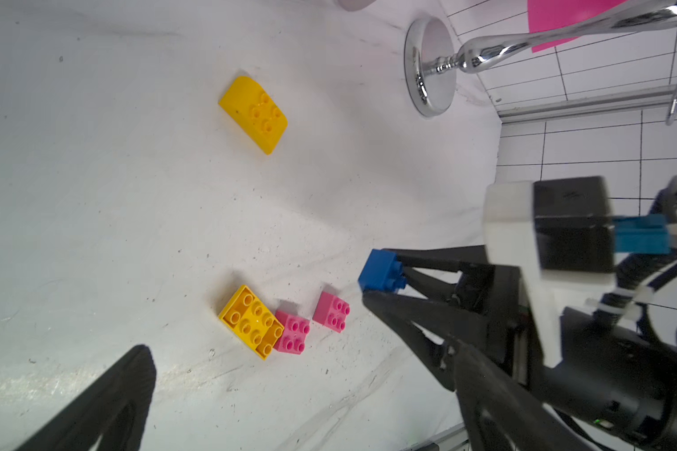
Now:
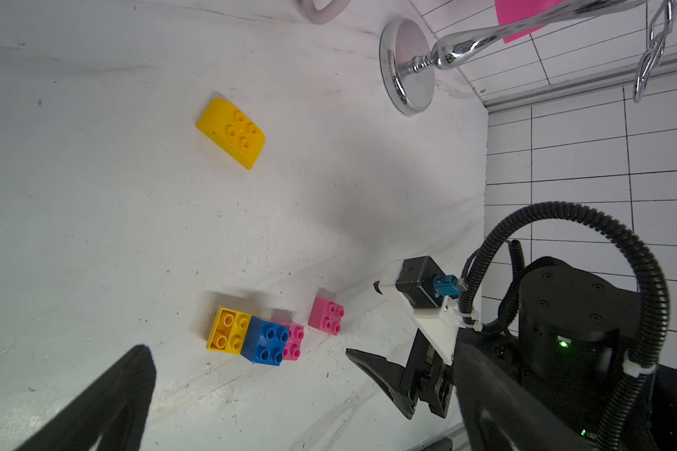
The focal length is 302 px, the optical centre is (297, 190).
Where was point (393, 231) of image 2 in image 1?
[401, 232]
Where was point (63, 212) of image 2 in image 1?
[77, 178]
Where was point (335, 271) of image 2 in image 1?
[342, 268]
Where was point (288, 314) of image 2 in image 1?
[294, 307]
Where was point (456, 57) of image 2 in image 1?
[482, 61]
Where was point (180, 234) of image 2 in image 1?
[194, 214]
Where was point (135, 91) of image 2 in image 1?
[160, 59]
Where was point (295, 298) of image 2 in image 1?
[302, 290]
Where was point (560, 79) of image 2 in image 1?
[579, 96]
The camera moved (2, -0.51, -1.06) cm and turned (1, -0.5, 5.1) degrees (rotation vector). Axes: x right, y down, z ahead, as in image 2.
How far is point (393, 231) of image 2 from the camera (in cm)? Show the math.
Match in image 1: (401, 232)
Lens distortion: small
Without the rotation = (401, 232) rotated by (-1, 0.5, -5.1) degrees = (408, 228)
Parallax in x = 408 - 393 = 15 px
Pixels from centre = 408 - 297 = 111 px
Depth = (focal length * move right - pixels from centre * move ahead) / parallax = (302 * 2 - 111 * (-1.06)) / 15 = (604 - (-117.66)) / 15 = 721.66 / 15 = 48.1 cm
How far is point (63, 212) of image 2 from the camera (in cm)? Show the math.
Match in image 1: (77, 178)
Lens distortion: small
Without the rotation = (77, 178) rotated by (-1, 0.5, -5.1) degrees = (81, 203)
Parallax in x = 81 - 63 = 18 px
Pixels from centre = 81 - 297 = -216 px
Depth = (focal length * move right - pixels from centre * move ahead) / parallax = (302 * 2 - (-216) * (-1.06)) / 18 = (604 - 228.96) / 18 = 375.04 / 18 = 20.8 cm
